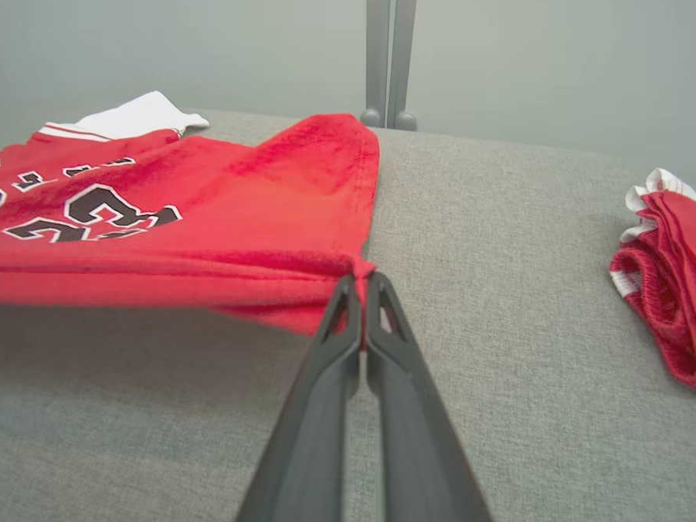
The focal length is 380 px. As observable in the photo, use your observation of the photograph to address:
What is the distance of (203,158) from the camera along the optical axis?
0.343m

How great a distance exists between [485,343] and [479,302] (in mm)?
31

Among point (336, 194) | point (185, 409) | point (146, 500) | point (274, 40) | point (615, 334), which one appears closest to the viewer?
point (146, 500)

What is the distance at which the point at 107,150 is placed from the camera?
0.352 m

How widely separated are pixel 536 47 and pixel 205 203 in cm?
56.9

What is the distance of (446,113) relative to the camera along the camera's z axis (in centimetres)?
68.8

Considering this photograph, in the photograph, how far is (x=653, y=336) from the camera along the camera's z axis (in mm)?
243

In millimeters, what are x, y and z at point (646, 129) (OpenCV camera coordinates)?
(507, -223, 627)

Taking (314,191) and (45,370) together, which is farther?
(314,191)

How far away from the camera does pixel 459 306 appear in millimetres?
259

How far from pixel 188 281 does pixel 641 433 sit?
24.7cm

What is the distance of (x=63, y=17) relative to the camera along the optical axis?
0.694 meters

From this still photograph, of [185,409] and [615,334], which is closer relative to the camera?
[185,409]

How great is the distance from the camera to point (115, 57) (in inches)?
29.01

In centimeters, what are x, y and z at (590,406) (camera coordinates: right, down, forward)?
(13.9, 8.4, 21.6)

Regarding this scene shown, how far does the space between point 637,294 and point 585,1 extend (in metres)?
0.491

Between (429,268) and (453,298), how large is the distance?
0.096 feet

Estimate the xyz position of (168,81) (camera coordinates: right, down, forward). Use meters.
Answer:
(-0.361, -0.362, 0.755)

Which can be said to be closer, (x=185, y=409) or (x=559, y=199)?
(x=185, y=409)

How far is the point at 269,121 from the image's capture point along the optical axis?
448 millimetres

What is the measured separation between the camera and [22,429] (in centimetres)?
21.5

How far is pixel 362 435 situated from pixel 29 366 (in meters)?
0.213

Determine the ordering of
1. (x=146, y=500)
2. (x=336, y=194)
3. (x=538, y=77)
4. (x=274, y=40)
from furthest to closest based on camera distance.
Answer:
(x=274, y=40) > (x=538, y=77) > (x=336, y=194) > (x=146, y=500)
